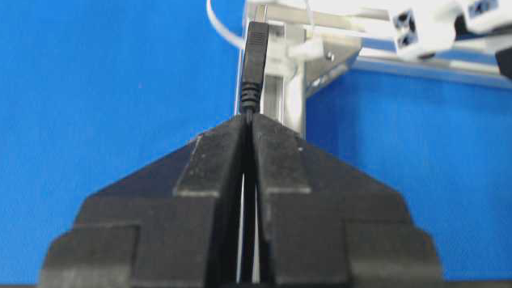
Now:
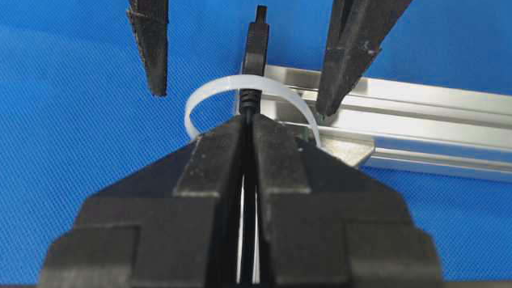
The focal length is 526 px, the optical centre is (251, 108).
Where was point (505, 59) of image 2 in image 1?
out of view
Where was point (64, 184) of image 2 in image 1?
[102, 76]
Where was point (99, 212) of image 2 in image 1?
on the gripper
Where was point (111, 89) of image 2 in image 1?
[138, 4]
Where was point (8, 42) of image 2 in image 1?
out of view
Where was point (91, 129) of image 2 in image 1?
[123, 35]
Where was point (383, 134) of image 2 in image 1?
[369, 35]
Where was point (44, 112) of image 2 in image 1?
[83, 21]
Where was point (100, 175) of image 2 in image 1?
[132, 70]
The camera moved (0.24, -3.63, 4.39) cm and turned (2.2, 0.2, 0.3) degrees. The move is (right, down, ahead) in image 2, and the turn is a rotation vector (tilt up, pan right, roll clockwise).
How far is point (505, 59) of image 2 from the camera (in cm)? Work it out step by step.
In image 1: out of view, so can't triangulate
Estimated depth ~ 28.8 cm
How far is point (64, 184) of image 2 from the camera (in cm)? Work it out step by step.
In image 1: (102, 76)
Lens distortion: small
Corrected for the turn = (102, 76) rotated by (-2.2, -0.2, -0.3) degrees = (100, 97)
Shift in y = 97 - 184 = -87 px
Pixels from centre = 97 - 108 = -11 px
Depth = (focal length * move down - pixels from centre * move ahead) / shift = (526 * (-3.63) - (-11) * 4.39) / (-87) = (-1909.38 - (-48.29)) / (-87) = -1861.09 / (-87) = 21.4 cm
